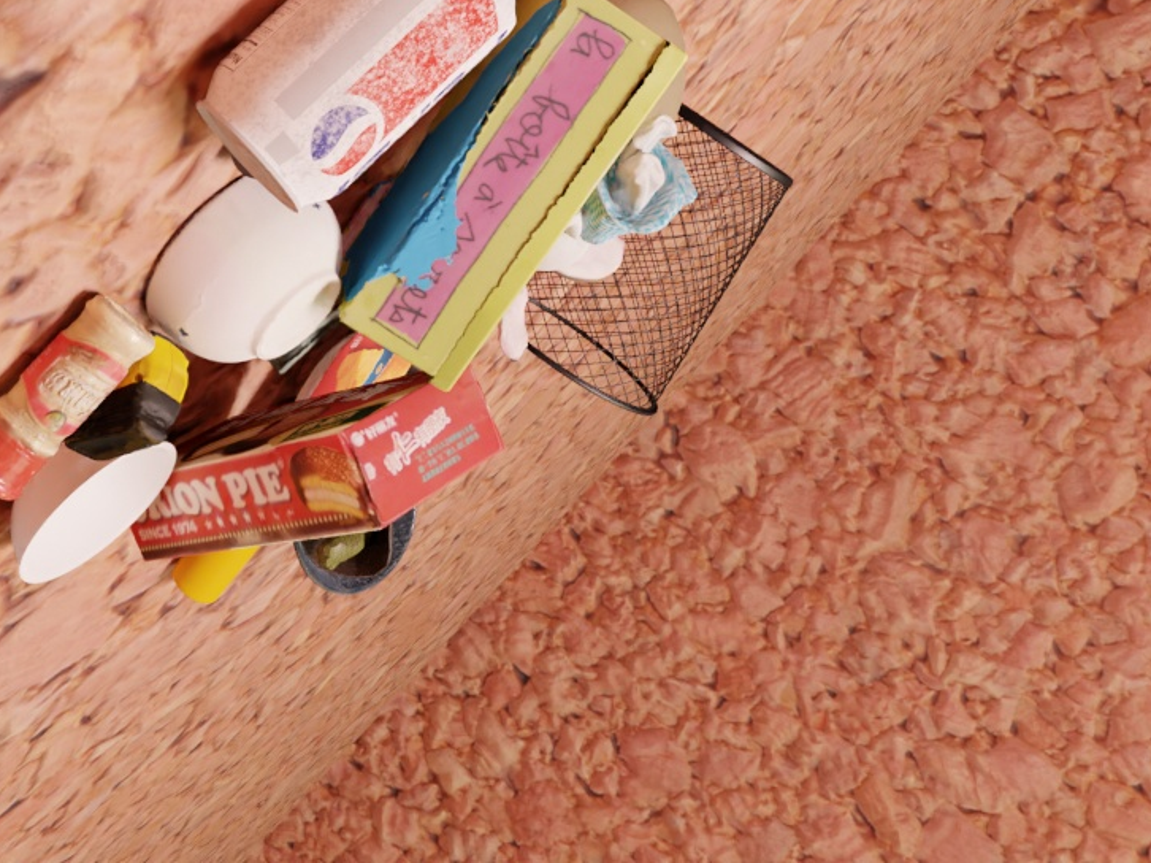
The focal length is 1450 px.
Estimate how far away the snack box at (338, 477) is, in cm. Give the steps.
Edge pixels: (132, 525), (500, 435)
Real size: about 22.8 cm
Size in pixels = sqrt((500 - 132)^2 + (525 - 435)^2) = 379 px
Depth = focal length * real size / size in pixels = 1450 * 22.8 / 379 = 87.2 cm
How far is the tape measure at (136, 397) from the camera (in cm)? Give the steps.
Edge pixels: (186, 355), (95, 460)
Real size: about 7.2 cm
Size in pixels = sqrt((186 - 95)^2 + (460 - 355)^2) = 139 px
Depth = focal length * real size / size in pixels = 1450 * 7.2 / 139 = 75.1 cm
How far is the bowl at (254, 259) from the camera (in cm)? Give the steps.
Edge pixels: (145, 287), (341, 287)
Real size: about 10.5 cm
Size in pixels = 341 - 145 = 196 px
Depth = focal length * real size / size in pixels = 1450 * 10.5 / 196 = 77.7 cm
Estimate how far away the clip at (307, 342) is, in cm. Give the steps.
Edge pixels: (337, 306), (274, 371)
Real size: about 6.0 cm
Size in pixels = sqrt((337 - 274)^2 + (371 - 306)^2) = 91 px
Depth = focal length * real size / size in pixels = 1450 * 6.0 / 91 = 95.6 cm
